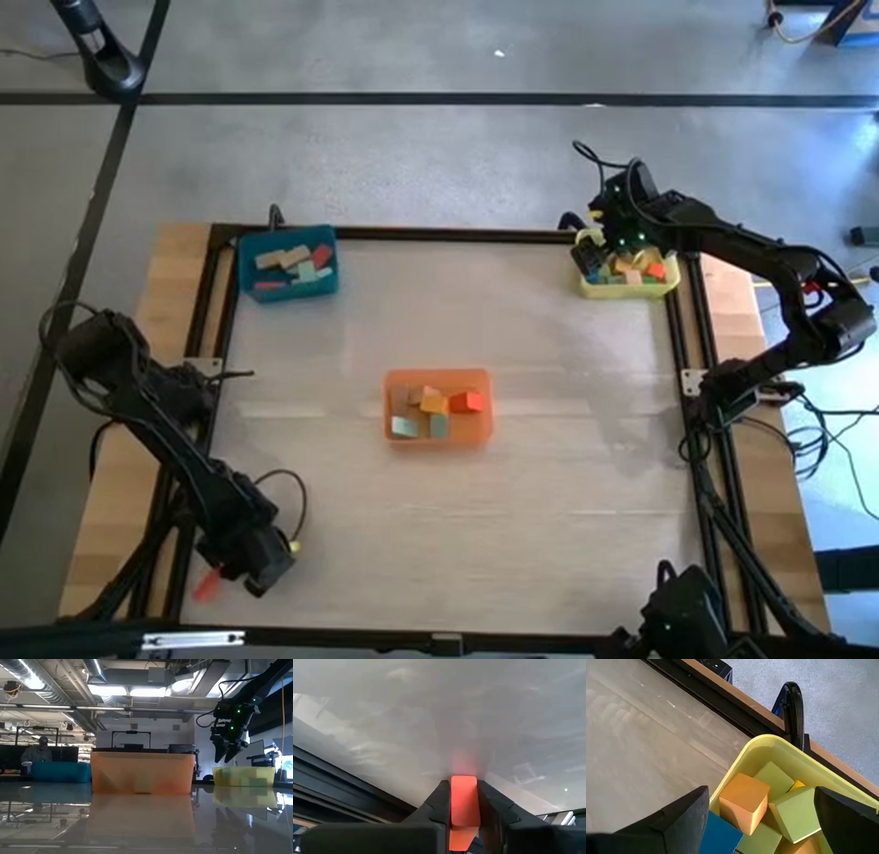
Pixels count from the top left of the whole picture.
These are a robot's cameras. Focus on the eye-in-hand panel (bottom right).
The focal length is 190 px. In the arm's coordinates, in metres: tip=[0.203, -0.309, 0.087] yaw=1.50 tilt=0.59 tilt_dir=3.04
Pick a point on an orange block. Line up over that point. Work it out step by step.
Orange block: at (743, 802)
Spot straight below the gripper: (755, 800)
Offset right in the picture ≈ -0.009 m
Offset up in the picture ≈ -0.001 m
Picture right, in the arm's axes = (cos(yaw), sin(yaw)) = (cos(1.50), sin(1.50)) = (0.071, 0.997)
Picture up, in the arm's axes = (-sin(yaw), cos(yaw)) = (-0.997, 0.071)
Move = offset right * picture right + offset up * picture up = -0.009 * (0.071, 0.997) + (-0.001) * (-0.997, 0.071) = (0.000, -0.009) m
Goal = tip + move = (0.203, -0.309) + (0.000, -0.009) = (0.203, -0.318) m
Distance to move = sqrt(0.000^2 + (-0.009)^2) = 0.009 m
Lined up to begin with (within 0.02 m)? 0.009 < 0.02, so yes
